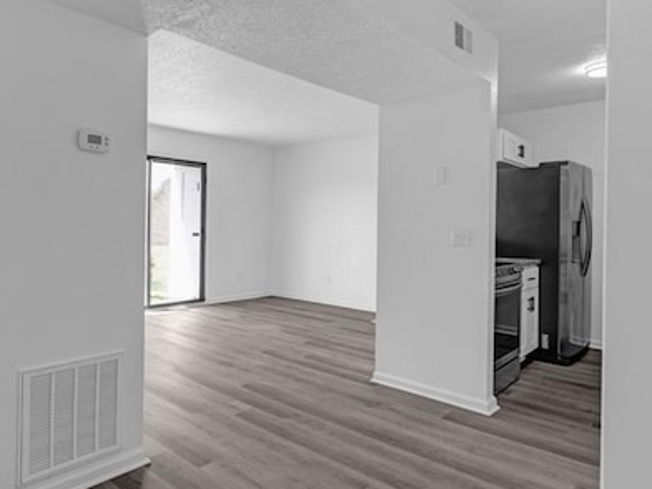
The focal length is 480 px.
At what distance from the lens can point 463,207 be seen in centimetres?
327

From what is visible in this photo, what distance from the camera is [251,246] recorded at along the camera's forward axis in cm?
769

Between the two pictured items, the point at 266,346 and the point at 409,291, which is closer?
the point at 409,291

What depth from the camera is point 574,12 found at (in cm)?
297

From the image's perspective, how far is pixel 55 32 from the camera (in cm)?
186

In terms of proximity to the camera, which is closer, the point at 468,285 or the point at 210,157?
the point at 468,285

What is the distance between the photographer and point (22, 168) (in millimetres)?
1776

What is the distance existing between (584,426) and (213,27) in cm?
303

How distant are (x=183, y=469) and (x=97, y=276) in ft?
3.30

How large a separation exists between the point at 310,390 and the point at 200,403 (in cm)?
79

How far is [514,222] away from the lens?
462 cm

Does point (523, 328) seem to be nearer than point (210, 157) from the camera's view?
Yes

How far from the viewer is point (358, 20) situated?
7.18 feet

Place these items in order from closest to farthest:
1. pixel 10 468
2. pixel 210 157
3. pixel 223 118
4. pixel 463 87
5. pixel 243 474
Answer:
pixel 10 468
pixel 243 474
pixel 463 87
pixel 223 118
pixel 210 157

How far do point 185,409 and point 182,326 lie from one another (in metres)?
2.45

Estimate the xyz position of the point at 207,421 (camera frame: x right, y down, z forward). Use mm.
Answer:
(-715, 1045, 2783)

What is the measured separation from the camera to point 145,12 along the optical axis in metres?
1.96

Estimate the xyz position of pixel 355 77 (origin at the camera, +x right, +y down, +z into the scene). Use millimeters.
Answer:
(163, -1037, 2973)

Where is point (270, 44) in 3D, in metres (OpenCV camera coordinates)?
(-0.29, -1.02, 2.38)

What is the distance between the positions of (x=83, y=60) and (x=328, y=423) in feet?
7.63

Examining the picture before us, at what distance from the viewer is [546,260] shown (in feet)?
14.5

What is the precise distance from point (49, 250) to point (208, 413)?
4.93 ft

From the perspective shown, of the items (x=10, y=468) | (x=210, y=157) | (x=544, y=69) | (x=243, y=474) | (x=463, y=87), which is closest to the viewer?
(x=10, y=468)
